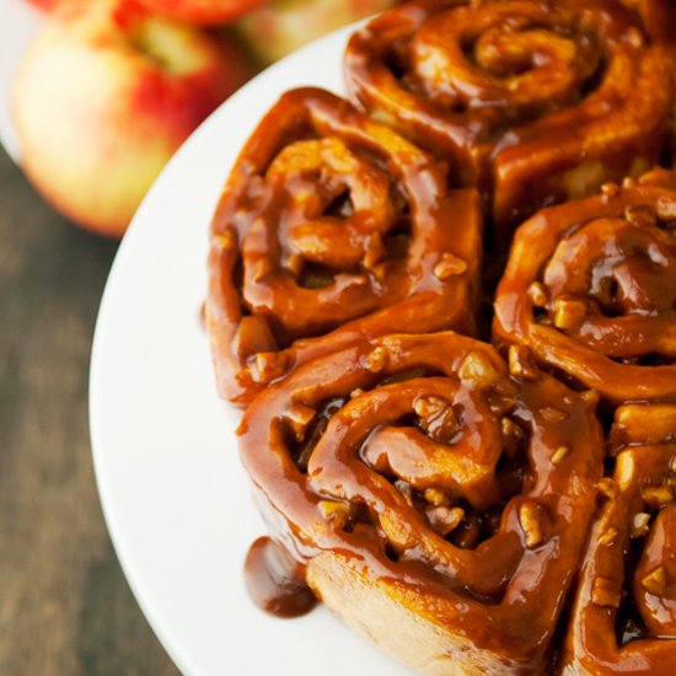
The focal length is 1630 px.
The caramel glazed cinnamon roll seen at x=332, y=243 from pixel x=408, y=220, distance? In centimetres, please. Leave out the unit.
=> 2.3
Pixel x=418, y=562 from pixel x=282, y=139, distance? In centimetres, please. Leave out the unit.
=> 12.9
Which of these two is further from the camera: pixel x=408, y=220, pixel x=55, y=123?
=> pixel x=55, y=123
For this image, is the camera closer to pixel x=282, y=139 or not, when compared with pixel x=418, y=562?
=> no
is the camera less than 80 cm away from the caramel glazed cinnamon roll seen at x=332, y=243
=> yes
